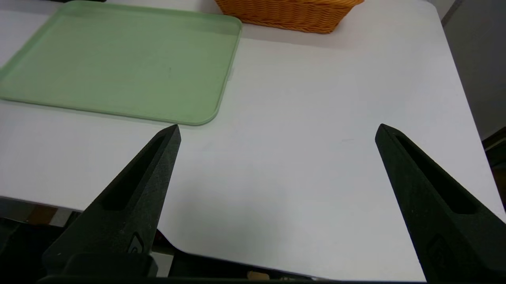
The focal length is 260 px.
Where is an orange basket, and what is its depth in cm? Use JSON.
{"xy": [291, 15], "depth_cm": 47.3}
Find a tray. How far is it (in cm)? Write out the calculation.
Position in the image: (119, 59)
Edges: (23, 45), (230, 73)
Size in the image = sqrt((230 - 23)**2 + (73 - 45)**2) = 209 px
Real size ~ 38.2 cm
Distance = focal length * real size / size in the image = 260 * 38.2 / 209 = 47.5 cm
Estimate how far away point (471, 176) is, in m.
0.350
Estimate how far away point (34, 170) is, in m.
0.346
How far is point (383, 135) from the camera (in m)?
0.113
